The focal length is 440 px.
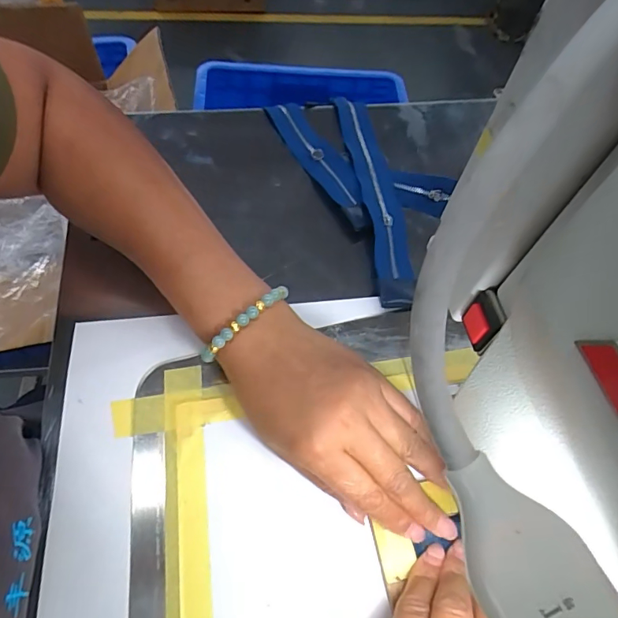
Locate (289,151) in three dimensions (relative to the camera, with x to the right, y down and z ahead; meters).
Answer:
(-0.018, -0.146, 0.411)

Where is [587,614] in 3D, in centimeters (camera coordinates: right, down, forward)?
(6.3, 7.0, 10.1)

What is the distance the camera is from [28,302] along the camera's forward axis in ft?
1.51

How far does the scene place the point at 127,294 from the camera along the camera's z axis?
0.38 metres

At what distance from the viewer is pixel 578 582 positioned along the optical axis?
0.10 metres

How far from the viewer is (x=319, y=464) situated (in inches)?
8.87

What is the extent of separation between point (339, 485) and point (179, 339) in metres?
0.15

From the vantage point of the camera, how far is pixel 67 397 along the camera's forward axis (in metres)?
0.28

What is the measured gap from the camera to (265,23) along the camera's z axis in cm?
216.2

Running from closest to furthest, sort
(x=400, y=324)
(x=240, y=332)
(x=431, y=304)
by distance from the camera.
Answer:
1. (x=431, y=304)
2. (x=240, y=332)
3. (x=400, y=324)

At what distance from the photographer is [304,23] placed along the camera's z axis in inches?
83.88

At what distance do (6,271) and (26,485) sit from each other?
33.6cm

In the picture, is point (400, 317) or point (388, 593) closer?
point (388, 593)

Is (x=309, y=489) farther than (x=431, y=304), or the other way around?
(x=309, y=489)

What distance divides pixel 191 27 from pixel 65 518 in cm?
243.2

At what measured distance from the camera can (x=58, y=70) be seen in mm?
284

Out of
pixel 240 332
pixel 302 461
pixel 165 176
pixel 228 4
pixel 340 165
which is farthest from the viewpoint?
pixel 228 4

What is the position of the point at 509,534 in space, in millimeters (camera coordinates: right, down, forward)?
(47, 53, 105)

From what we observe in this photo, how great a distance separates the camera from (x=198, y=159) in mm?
404

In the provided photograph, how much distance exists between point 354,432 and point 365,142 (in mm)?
289

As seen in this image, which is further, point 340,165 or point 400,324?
point 340,165

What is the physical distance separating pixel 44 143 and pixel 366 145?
0.861 ft
